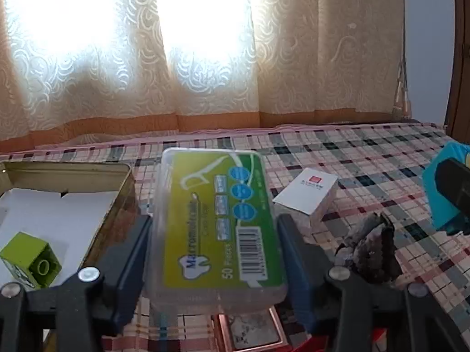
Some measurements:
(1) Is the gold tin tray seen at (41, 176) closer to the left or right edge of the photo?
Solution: left
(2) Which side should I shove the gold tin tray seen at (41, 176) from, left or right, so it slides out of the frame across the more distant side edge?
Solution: left
